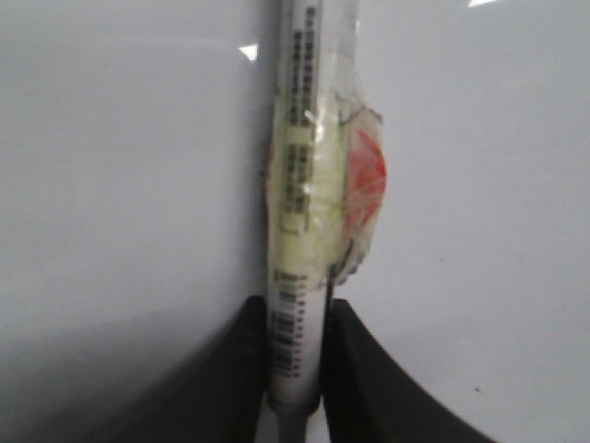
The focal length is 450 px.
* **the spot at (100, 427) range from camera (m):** 0.11
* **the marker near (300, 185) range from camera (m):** 0.08
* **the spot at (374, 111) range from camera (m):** 0.10
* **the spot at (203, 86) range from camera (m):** 0.09
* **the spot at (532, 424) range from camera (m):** 0.15
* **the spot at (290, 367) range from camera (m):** 0.09
